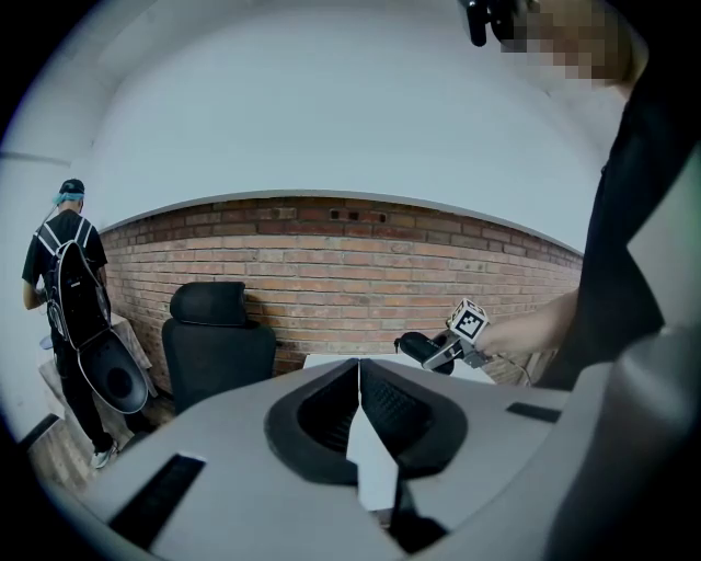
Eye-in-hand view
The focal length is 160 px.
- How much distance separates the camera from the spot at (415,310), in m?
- 0.741 m
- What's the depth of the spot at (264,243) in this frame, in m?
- 0.640 m
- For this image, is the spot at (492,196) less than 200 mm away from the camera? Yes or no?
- No
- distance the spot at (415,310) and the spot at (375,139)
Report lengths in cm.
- 71.5 cm
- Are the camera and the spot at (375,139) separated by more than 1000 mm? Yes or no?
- No
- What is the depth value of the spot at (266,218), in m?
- 0.620 m
